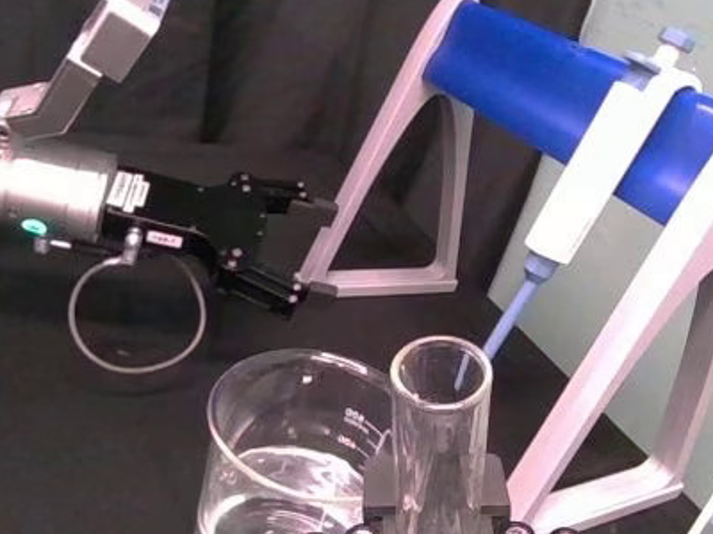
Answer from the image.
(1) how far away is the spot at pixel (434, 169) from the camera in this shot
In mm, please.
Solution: Somewhere near 1022 mm.
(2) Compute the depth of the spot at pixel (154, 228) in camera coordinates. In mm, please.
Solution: Maybe 432 mm.
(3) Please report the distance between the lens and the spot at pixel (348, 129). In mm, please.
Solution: Depth: 961 mm.
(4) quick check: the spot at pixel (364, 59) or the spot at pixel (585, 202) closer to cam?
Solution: The spot at pixel (585, 202) is the nearer one.
